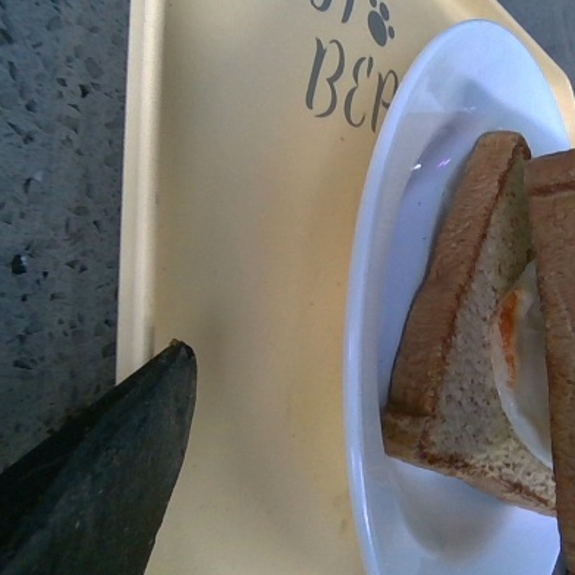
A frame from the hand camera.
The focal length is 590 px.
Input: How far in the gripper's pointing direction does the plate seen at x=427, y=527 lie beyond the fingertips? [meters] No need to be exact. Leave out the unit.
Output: 0.03
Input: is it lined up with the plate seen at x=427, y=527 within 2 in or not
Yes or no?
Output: No.
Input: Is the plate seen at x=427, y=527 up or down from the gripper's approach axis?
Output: down
